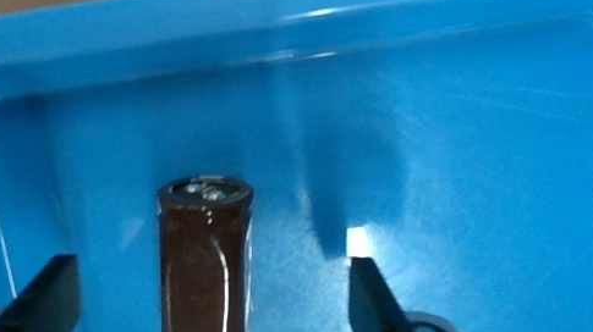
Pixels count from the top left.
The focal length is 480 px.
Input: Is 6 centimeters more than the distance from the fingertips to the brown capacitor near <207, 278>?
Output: yes
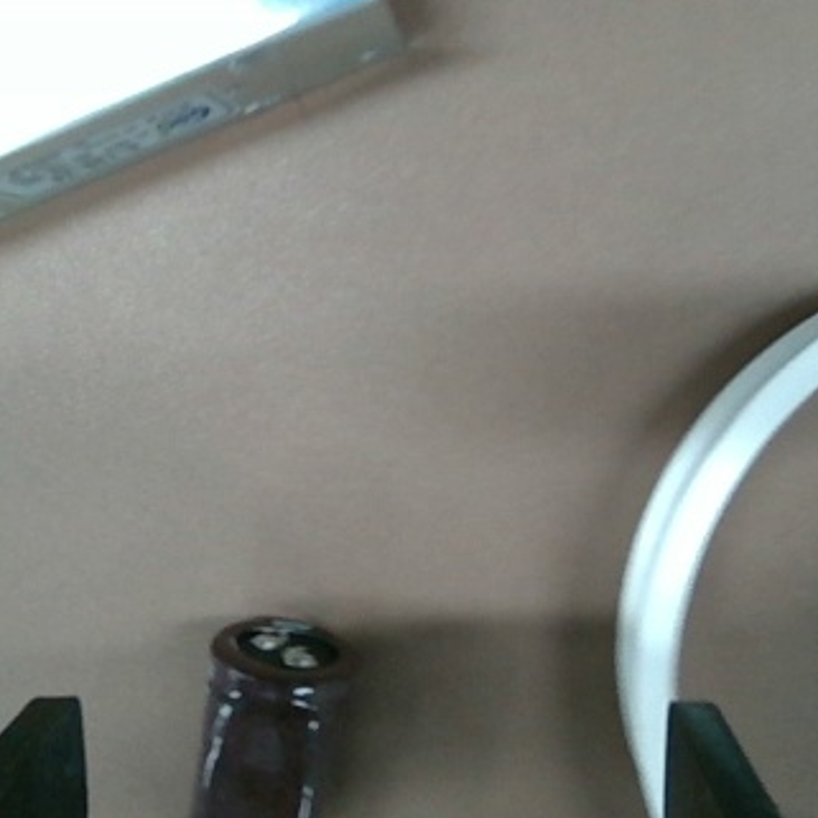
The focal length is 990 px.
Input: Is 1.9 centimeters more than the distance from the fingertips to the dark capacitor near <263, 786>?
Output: no
